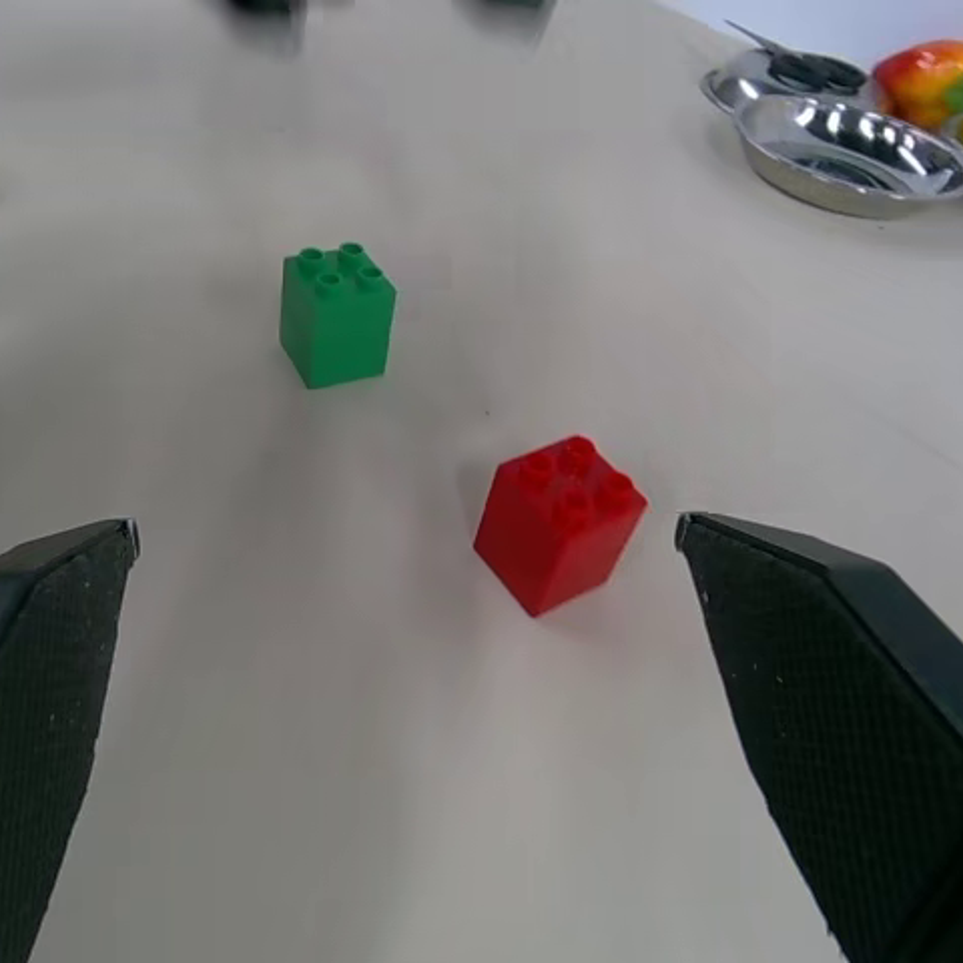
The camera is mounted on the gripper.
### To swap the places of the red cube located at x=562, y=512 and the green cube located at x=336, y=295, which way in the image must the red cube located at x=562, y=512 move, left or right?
left

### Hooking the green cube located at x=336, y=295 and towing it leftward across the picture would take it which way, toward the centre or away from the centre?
away from the centre

